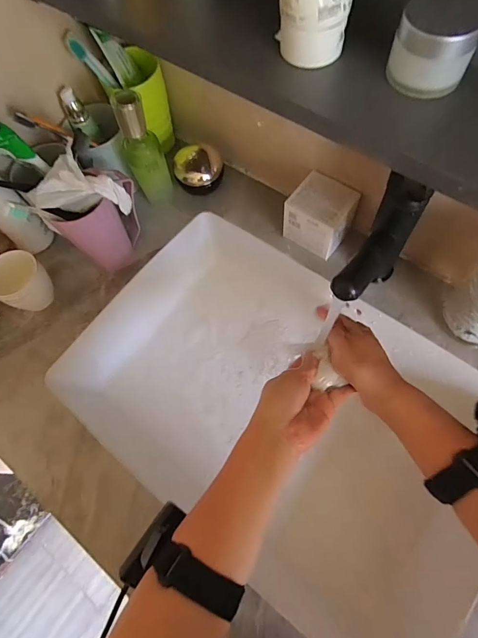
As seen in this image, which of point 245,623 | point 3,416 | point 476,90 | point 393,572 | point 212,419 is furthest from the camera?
point 212,419

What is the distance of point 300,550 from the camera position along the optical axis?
1.434ft

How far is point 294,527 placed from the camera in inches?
17.70

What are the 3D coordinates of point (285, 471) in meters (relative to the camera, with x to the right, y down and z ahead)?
(0.042, 0.135, 0.331)

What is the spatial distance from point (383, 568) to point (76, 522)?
1.129 feet

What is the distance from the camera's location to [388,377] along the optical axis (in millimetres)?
354

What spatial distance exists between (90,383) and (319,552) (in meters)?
0.360

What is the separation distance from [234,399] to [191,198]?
1.018 feet

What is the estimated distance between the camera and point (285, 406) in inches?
13.90

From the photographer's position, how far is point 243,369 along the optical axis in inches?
22.71

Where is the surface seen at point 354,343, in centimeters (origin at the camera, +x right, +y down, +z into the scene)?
(11.9, 2.6, 38.3)

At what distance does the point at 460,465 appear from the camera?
29.6cm

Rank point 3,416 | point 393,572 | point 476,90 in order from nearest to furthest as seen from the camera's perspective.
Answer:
1. point 476,90
2. point 393,572
3. point 3,416

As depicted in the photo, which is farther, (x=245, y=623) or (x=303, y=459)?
(x=303, y=459)

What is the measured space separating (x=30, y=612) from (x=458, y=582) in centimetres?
146.5

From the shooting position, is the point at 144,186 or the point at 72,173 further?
the point at 144,186

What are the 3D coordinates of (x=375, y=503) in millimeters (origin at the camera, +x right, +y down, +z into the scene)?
(163, 220, 443)

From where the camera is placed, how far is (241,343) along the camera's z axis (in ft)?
1.933

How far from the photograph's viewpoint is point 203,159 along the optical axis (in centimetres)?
53.8

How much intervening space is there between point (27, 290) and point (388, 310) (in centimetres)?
45.7

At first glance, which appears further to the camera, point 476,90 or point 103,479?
point 103,479

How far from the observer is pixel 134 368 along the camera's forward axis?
0.558 m

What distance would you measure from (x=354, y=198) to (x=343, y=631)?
0.482 m
